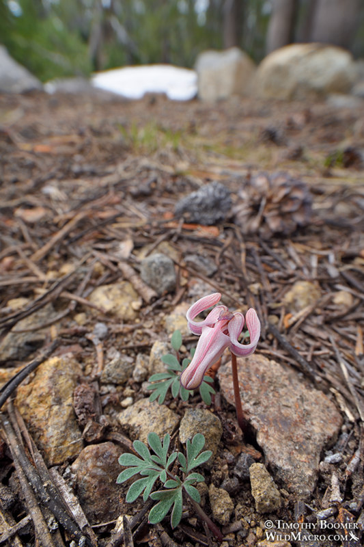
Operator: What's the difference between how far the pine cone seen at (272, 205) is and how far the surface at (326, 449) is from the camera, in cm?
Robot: Compared with the surface at (326, 449), the pine cone seen at (272, 205) is farther from the lens by 10.8 centimeters.
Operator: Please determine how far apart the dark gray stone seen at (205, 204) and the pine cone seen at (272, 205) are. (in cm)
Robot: Taking depth into account, the dark gray stone seen at (205, 204) and the pine cone seen at (272, 205) are 4.9 centimeters apart.
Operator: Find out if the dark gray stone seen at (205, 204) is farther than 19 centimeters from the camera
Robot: Yes.
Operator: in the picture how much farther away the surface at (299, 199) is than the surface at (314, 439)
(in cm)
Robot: From the camera, the surface at (299, 199) is more distant than the surface at (314, 439) by 10.9 centimeters.
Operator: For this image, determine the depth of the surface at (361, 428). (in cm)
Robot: The depth of the surface at (361, 428) is 16.6 centimeters.
